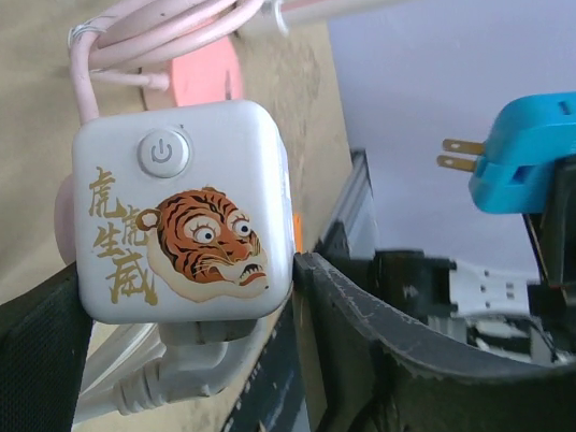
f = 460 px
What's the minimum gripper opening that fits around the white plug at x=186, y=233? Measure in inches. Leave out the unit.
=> 2.2
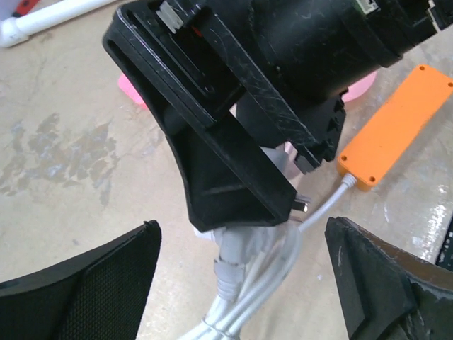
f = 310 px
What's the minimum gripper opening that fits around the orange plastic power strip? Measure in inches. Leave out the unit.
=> 1.9
